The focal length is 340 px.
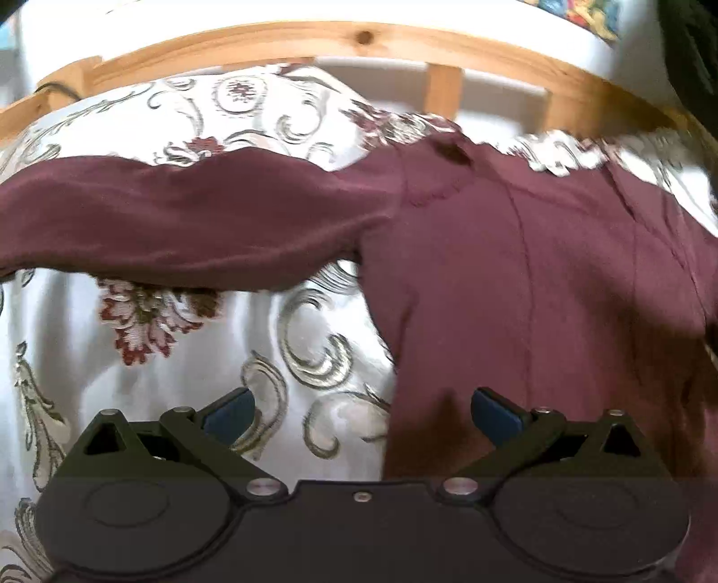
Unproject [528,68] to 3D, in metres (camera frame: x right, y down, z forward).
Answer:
(0.228, -0.329, 0.329)

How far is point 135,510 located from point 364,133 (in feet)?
1.243

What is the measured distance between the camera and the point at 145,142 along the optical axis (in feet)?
0.694

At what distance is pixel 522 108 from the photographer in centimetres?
39.5

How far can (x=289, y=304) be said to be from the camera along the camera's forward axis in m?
0.220

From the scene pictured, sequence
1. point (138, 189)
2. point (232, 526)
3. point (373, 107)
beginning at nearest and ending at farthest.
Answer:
point (232, 526), point (138, 189), point (373, 107)

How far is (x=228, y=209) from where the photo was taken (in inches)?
8.26

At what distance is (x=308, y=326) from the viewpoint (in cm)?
21.0

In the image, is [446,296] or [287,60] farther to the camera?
[287,60]

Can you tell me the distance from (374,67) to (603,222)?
329mm

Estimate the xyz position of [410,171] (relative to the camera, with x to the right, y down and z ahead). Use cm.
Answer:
(4.7, -13.3, 30.5)

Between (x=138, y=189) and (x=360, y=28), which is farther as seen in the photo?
(x=360, y=28)

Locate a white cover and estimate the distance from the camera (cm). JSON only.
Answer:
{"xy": [189, 359], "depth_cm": 17.9}

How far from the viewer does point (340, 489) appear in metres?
0.060

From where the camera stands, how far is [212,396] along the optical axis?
0.559 ft

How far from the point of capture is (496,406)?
11.4 cm

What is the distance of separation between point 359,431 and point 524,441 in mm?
115

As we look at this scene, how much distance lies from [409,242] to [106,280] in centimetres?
20.9
